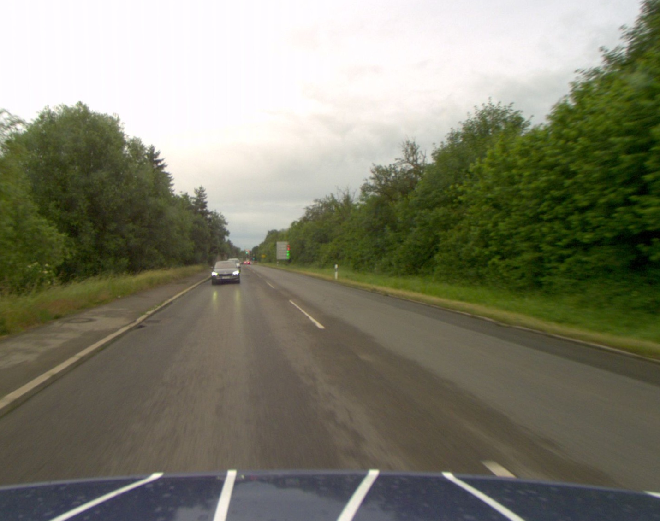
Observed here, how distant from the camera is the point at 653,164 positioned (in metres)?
11.8

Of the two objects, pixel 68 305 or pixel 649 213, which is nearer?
pixel 68 305

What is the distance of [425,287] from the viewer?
65.9 feet

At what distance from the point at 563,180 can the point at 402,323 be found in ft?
24.7

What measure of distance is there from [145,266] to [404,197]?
20.1 metres

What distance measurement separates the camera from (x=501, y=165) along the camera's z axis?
1833cm

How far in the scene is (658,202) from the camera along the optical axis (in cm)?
1196

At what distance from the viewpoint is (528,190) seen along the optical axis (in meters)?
15.6

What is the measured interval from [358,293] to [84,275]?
1542cm

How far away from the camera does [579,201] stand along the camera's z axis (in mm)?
13263

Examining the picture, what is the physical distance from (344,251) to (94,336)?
39.8 meters

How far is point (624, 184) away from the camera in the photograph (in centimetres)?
1263

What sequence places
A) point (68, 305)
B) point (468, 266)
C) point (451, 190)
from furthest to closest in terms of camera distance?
point (451, 190) > point (468, 266) > point (68, 305)

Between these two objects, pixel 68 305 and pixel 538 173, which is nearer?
pixel 68 305

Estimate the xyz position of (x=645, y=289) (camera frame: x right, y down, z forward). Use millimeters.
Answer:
(7995, 792, 13429)

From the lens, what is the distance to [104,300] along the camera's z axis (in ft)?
42.4

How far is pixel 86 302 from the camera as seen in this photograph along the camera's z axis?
1142 centimetres

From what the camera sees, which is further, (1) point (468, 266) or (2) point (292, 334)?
(1) point (468, 266)

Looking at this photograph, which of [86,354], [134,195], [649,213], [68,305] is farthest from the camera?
[134,195]

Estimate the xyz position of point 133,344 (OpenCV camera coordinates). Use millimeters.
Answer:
(-3980, 1707, 7770)

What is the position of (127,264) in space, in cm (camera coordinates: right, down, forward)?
(-1198, 26, 2271)

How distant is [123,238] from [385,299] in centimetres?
2009

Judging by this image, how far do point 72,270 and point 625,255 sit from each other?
25.9 m
